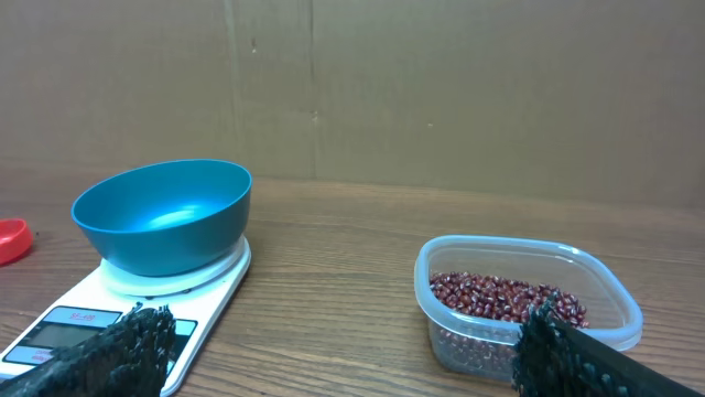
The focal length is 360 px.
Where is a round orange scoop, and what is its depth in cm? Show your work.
Pixel: (18, 232)
Endpoints: (16, 218), (16, 258)
Apparent span = 258 - 218 = 40 px
True span ≈ 5.0 cm
Depth = focal length × true span / apparent span = 360 × 5.0 / 40 = 45.0 cm
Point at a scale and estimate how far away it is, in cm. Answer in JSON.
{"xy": [196, 291], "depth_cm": 34.0}
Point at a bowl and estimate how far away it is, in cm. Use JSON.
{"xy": [145, 236], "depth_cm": 29.6}
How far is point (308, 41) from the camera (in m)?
0.555
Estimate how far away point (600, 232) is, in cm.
48.7
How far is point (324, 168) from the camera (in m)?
0.636
